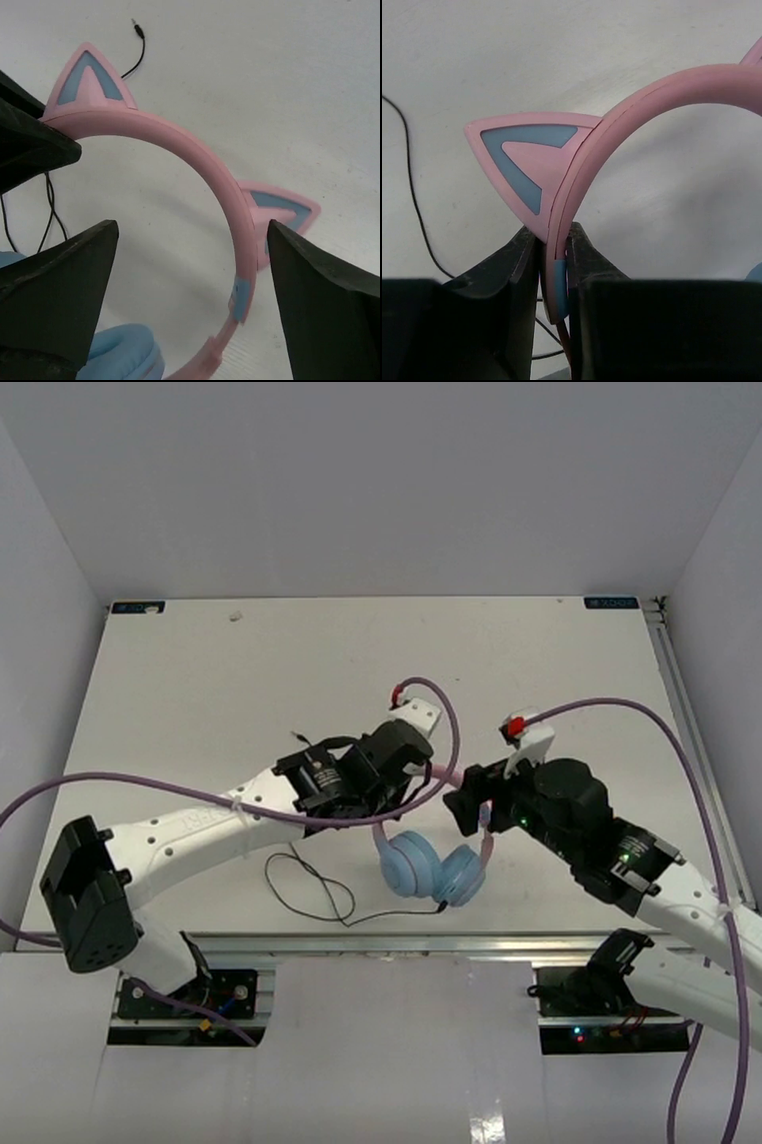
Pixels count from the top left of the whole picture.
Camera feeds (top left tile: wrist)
Input: How far left or right should I steer the arm to line up with the headband seen at x=188, y=150? [mm] Return JSON. Positive means right.
Output: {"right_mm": -3}
Input: find the forward offset of the headband seen at x=188, y=150 from the fingertips along the tool axis
[mm] Return JSON.
Output: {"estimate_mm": 46}
